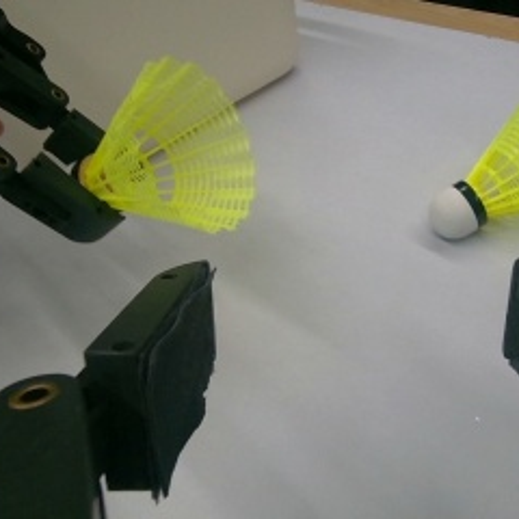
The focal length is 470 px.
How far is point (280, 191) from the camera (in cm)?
29.7
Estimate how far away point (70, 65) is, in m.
0.265
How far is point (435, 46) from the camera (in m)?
0.412
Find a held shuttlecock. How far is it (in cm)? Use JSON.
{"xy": [176, 163], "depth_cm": 19.1}
